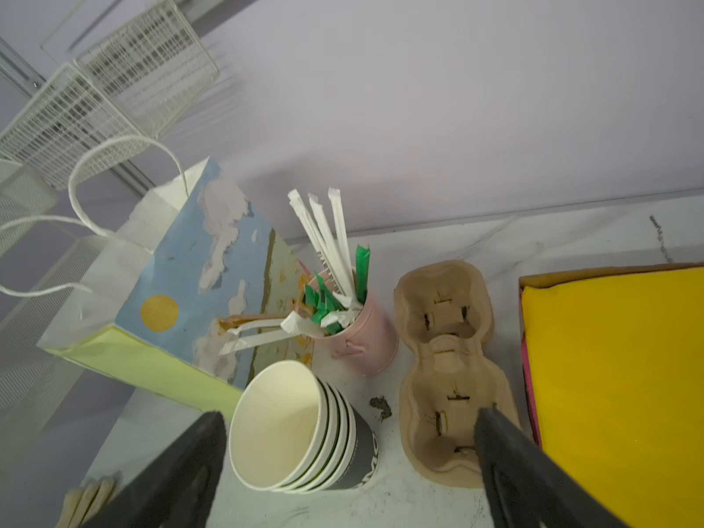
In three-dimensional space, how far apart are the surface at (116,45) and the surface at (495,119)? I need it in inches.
approx. 20.1 inches
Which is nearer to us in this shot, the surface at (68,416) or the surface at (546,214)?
the surface at (546,214)
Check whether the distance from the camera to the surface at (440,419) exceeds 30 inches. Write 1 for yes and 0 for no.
0
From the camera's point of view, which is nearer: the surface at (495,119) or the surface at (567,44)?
the surface at (567,44)
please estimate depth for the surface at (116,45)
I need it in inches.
approx. 15.3 inches
